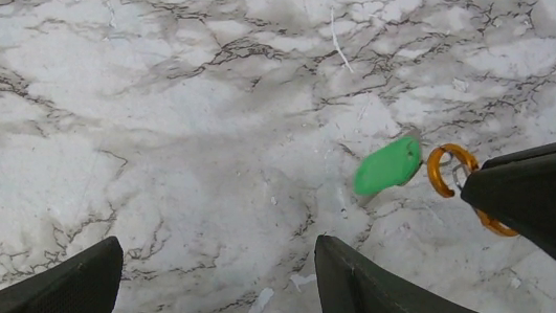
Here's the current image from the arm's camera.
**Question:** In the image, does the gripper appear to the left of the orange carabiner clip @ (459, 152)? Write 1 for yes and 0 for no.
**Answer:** 1

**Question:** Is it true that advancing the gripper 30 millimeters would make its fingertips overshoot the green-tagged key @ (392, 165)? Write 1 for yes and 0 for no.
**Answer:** 0

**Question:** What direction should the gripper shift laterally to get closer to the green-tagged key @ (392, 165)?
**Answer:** right

